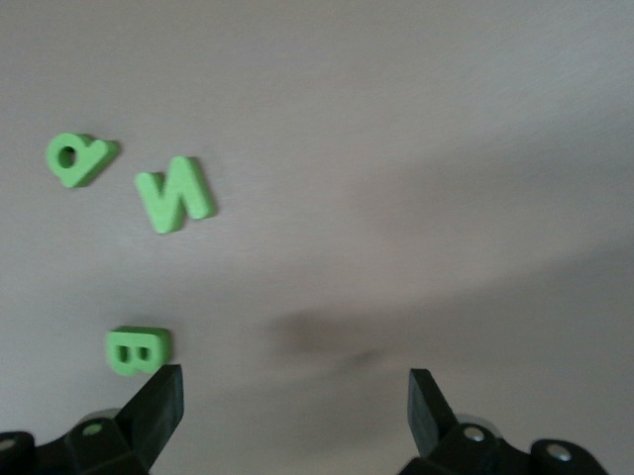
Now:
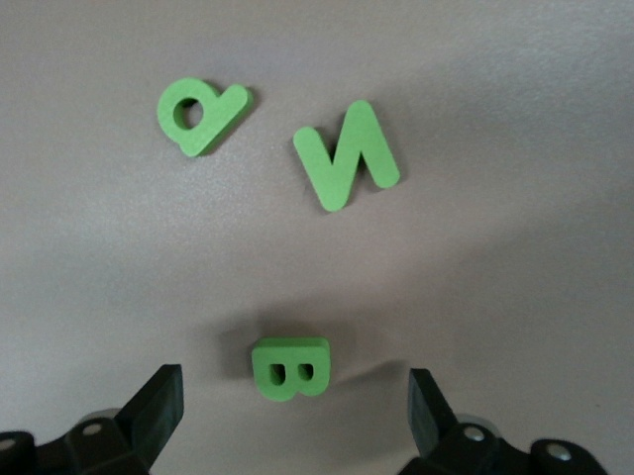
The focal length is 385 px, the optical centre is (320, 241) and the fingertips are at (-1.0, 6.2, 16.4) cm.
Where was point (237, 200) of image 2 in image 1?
[99, 220]
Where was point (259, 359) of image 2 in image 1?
[109, 341]
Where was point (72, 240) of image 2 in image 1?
out of view
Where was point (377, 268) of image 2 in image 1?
[195, 278]
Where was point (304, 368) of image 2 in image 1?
[143, 350]
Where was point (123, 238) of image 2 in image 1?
[16, 244]
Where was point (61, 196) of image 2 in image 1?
out of view
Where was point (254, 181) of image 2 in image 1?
[112, 208]
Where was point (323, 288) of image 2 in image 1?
[158, 290]
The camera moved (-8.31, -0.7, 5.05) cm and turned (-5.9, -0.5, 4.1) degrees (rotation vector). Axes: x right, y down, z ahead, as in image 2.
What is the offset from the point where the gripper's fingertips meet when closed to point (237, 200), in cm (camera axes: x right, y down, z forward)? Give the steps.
In image 1: (99, 220)
Lens distortion: small
Without the rotation = (99, 220) rotated by (5.9, 0.5, -4.1) degrees = (99, 196)
Parallax in x = 99 − 237 = -138 px
Pixels from centre = 99 − 320 = -221 px
Depth = (focal length × move right − pixels from centre × move ahead) ÷ parallax = (385 × (-8.31) − (-221) × 5.05) ÷ (-138) = (-3199.35 − (-1116.05)) ÷ (-138) = -2083.3 ÷ (-138) = 15.1 cm
Right of the camera = (x − centre x) × depth ÷ focal length = (237 − 320) × 15.1 ÷ 385 = -3.3 cm
Down from the camera = (y − centre y) × depth ÷ focal length = (200 − 241) × 15.1 ÷ 385 = -1.6 cm
Offset = (right, down, depth) − fingertips = (-3.3, -1.6, 15.1) − (-1.0, 6.2, 16.4) = (-2.3, -7.8, -1.3) cm
Between the fingers? no
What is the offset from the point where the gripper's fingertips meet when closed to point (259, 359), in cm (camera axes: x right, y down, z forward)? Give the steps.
In image 1: (109, 341)
Lens distortion: small
Without the rotation = (109, 341) rotated by (5.9, 0.5, -4.1) degrees = (124, 313)
Parallax in x = 124 − 259 = -135 px
Pixels from centre = 124 − 320 = -196 px
Depth = (focal length × move right − pixels from centre × move ahead) ÷ parallax = (385 × (-8.31) − (-196) × 5.05) ÷ (-135) = (-3199.35 − (-989.8)) ÷ (-135) = -2209.55 ÷ (-135) = 16.4 cm
Right of the camera = (x − centre x) × depth ÷ focal length = (259 − 320) × 16.4 ÷ 385 = -2.6 cm
Down from the camera = (y − centre y) × depth ÷ focal length = (359 − 241) × 16.4 ÷ 385 = 5.0 cm
Offset = (right, down, depth) − fingertips = (-2.6, 5.0, 16.4) − (-1.0, 6.2, 16.4) = (-1.6, -1.2, 0.0) cm
Between the fingers? maybe
